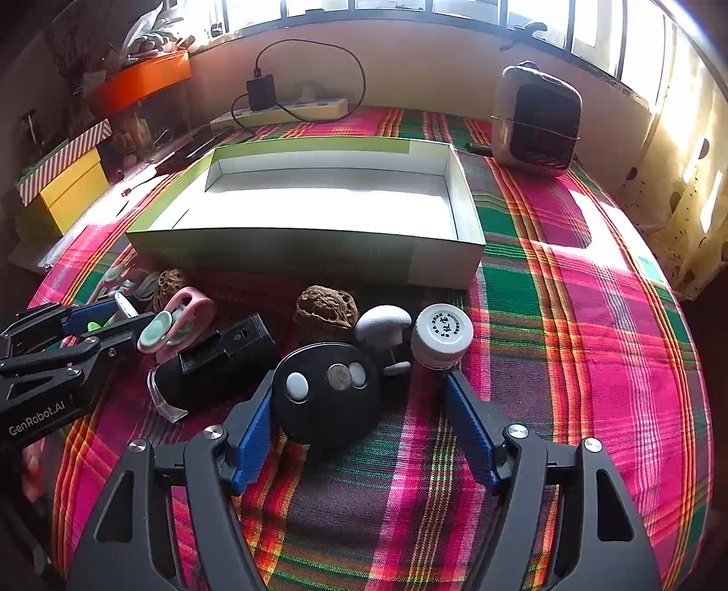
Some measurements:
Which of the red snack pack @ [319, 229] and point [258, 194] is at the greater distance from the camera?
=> I can't spot any red snack pack.
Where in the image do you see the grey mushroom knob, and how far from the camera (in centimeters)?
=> [382, 323], 11.8 centimetres
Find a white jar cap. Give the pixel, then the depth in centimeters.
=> [442, 330], 12.0 centimetres
